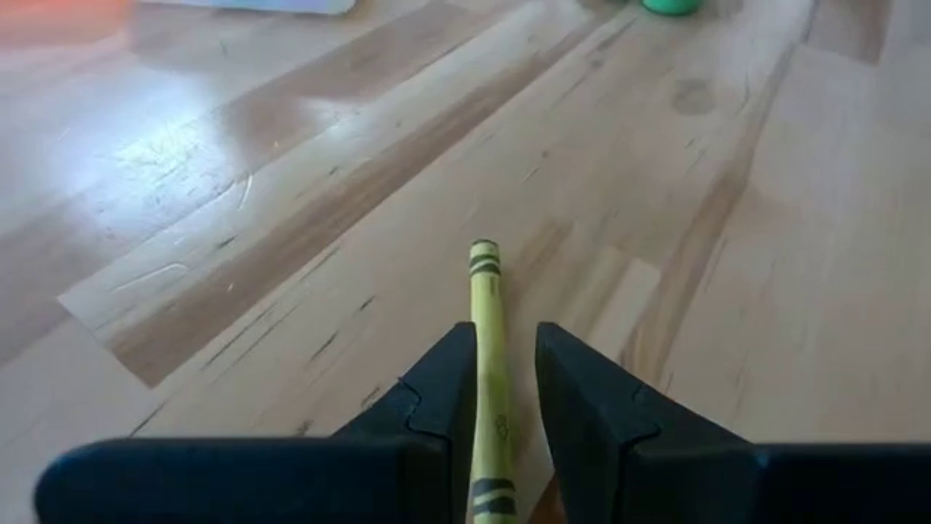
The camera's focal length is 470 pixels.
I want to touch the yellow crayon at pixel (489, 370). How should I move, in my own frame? To get to the yellow crayon at pixel (489, 370): 0.005 meters to the left, 0.008 meters down and 0.003 meters forward.
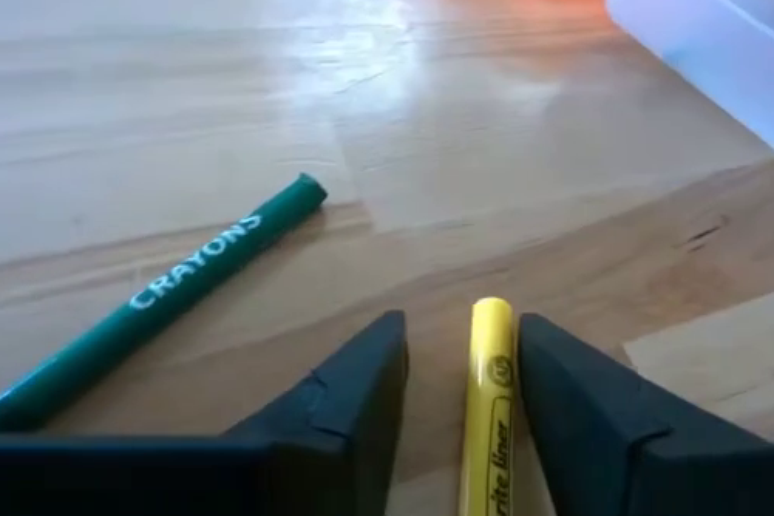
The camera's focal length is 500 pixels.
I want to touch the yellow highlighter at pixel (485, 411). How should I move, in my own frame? To get to the yellow highlighter at pixel (485, 411): 0.003 meters to the right, 0.008 meters down and 0.014 meters back.
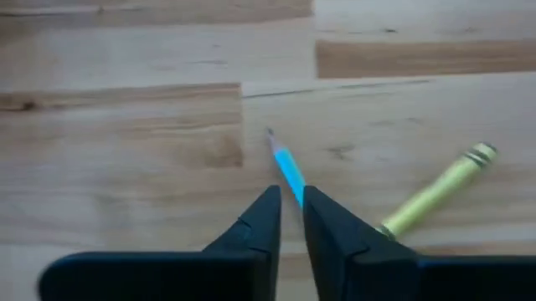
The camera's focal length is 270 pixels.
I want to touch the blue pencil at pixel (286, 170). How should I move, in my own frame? To get to the blue pencil at pixel (286, 170): 0.002 meters to the left, 0.001 meters up and 0.027 meters forward.
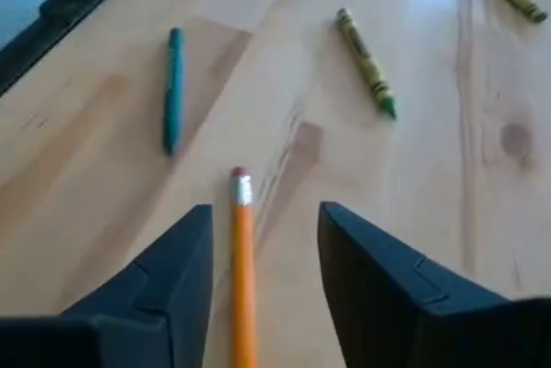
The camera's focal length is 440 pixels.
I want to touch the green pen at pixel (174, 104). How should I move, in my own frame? To get to the green pen at pixel (174, 104): 0.033 meters to the left, 0.000 meters up and 0.110 meters forward.
